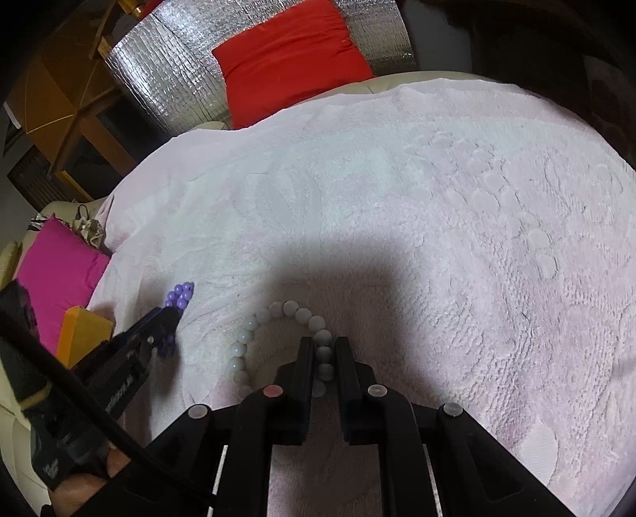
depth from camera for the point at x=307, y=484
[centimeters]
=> 9.4
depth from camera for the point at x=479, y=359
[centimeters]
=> 9.9
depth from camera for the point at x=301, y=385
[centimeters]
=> 8.0
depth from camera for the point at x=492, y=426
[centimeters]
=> 7.9
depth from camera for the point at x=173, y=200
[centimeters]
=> 35.8
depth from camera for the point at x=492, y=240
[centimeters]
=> 12.4
